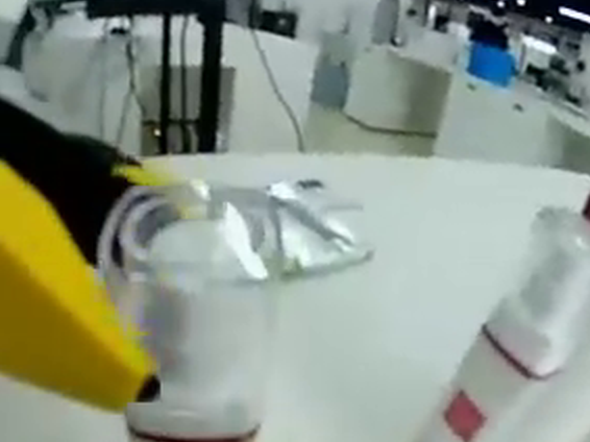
Along the camera's viewing axis, pixel (543, 374) is 0.110 m out.
From pixel (382, 272) to pixel (430, 101) it is 3.492 m.
The photo places pixel (251, 138) at a depth of 2.085 m.
The camera's distance to pixel (336, 370) comes out to 0.218 m.
